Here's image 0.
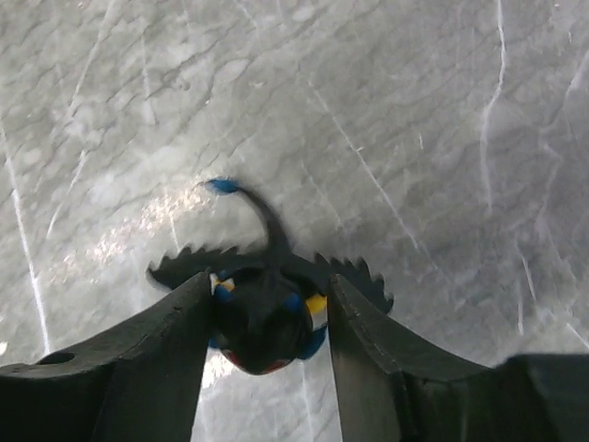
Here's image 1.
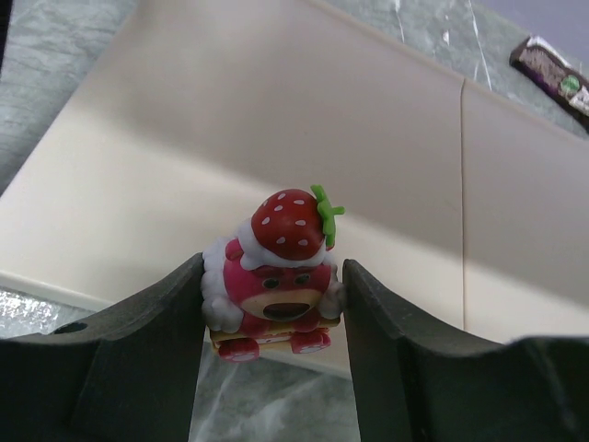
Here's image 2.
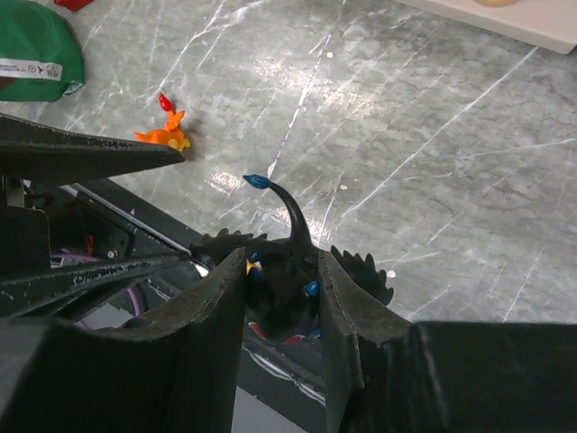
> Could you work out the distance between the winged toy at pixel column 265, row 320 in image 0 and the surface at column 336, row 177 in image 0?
around 7.2 centimetres
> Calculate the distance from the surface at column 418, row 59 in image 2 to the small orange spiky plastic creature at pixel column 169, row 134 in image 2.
around 28.2 centimetres
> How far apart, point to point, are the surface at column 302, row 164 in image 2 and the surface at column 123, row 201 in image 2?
around 26.4 centimetres
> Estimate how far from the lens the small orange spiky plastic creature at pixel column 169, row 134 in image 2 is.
around 41.0 centimetres
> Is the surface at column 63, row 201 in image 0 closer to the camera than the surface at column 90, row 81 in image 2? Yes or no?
yes
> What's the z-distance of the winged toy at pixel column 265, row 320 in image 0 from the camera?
around 15.2 centimetres
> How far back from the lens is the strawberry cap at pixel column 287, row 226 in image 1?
around 10.5 centimetres
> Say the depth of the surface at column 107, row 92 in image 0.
around 19.2 centimetres
